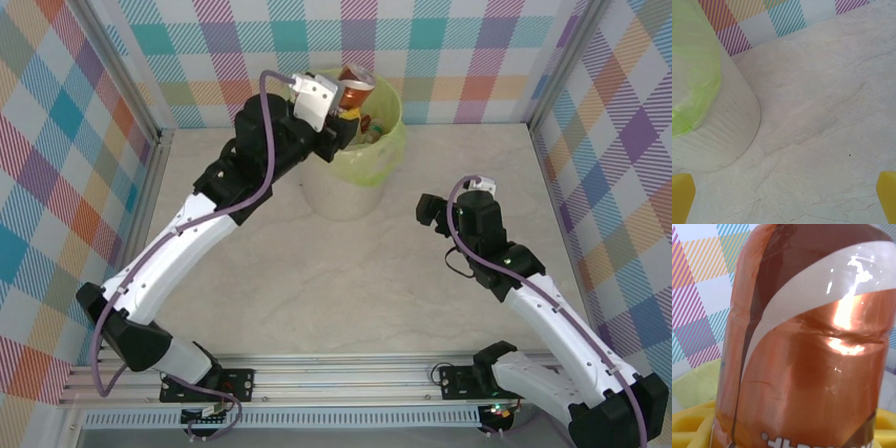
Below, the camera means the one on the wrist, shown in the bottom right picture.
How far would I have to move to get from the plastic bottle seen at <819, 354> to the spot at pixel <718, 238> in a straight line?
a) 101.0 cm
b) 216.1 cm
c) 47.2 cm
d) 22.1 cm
c
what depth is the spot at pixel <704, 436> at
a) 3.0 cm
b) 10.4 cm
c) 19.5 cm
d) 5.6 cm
d
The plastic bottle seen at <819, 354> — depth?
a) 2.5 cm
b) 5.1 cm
b
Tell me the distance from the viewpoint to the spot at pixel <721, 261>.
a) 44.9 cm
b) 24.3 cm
a
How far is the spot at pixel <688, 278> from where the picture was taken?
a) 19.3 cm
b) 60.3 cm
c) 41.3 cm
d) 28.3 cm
c
